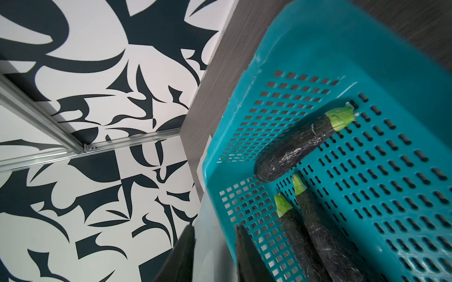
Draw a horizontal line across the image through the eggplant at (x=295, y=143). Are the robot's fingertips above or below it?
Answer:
below
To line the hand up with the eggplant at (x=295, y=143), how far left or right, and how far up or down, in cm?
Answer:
9.3cm to the right and 0.2cm up
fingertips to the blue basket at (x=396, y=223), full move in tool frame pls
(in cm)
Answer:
16.6cm to the right, 4.1cm down and 3.9cm forward
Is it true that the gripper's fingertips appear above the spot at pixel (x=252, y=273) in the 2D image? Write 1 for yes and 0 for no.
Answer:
1
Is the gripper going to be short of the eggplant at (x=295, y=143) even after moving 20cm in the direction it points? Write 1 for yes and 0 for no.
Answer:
0
